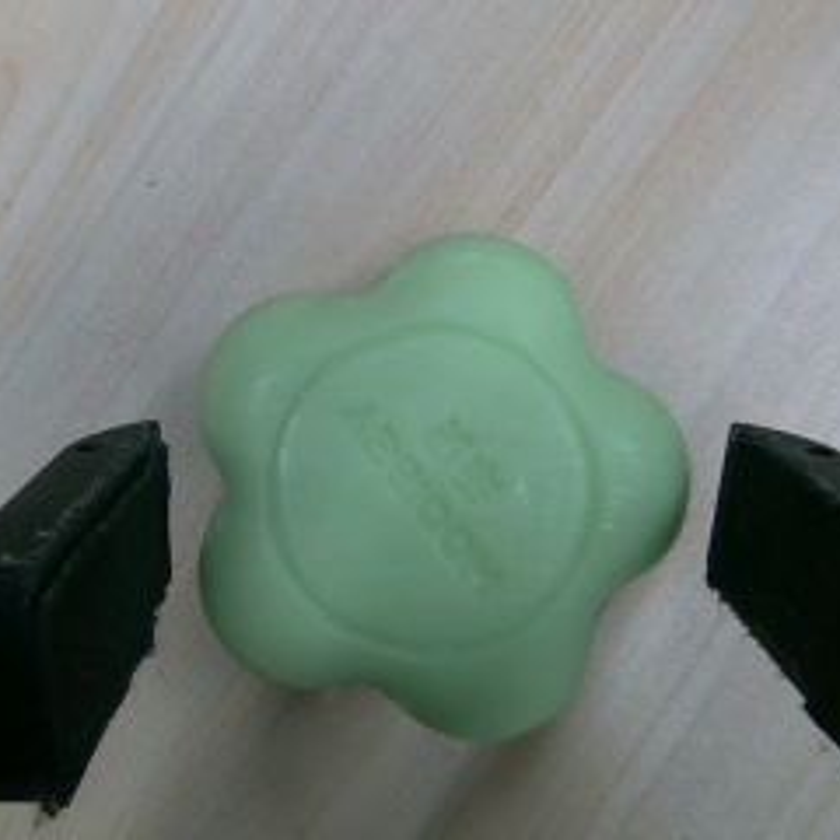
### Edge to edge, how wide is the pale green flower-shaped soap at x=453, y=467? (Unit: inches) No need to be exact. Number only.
2

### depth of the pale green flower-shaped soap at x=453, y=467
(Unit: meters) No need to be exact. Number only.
0.09

